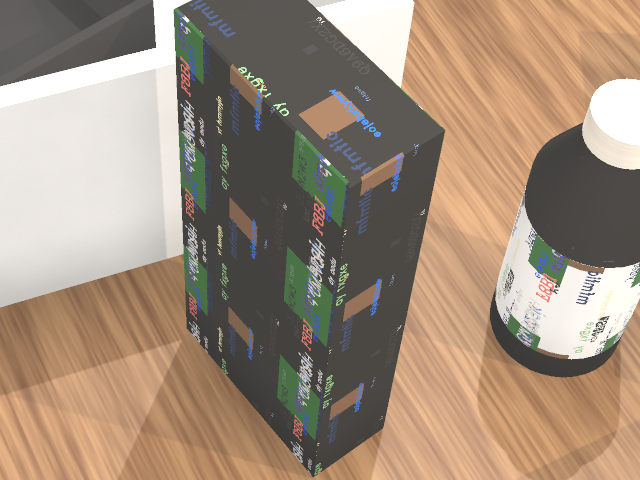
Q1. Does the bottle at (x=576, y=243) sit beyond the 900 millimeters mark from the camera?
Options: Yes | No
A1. No

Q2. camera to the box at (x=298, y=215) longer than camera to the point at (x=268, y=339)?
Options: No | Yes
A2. No

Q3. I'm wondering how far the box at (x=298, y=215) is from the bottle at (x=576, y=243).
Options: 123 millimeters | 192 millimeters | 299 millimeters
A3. 123 millimeters

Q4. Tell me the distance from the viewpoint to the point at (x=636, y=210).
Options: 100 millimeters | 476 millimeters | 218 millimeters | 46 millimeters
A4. 476 millimeters

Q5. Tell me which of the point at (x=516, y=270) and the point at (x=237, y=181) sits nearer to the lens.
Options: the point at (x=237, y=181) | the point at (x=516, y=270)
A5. the point at (x=237, y=181)

